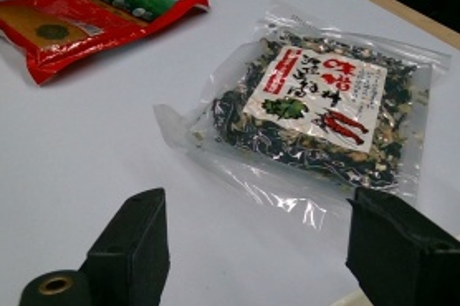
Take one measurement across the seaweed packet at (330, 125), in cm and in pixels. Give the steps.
Physical span ≈ 17.5 cm
Opposite edges: (207, 86), (420, 154)
Span in the image = √((420 − 207)² + (154 − 86)²) = 224 px
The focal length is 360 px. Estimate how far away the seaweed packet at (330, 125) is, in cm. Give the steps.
Depth = focal length × physical span ÷ span in the image = 360 × 17.5 ÷ 224 = 28.1 cm
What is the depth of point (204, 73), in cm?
34.0
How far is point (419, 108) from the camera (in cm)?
29.7
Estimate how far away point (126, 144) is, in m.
0.276
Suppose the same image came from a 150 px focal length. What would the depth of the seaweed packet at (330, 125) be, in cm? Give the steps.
Depth = focal length × physical span ÷ span in the image = 150 × 17.5 ÷ 224 = 11.7 cm
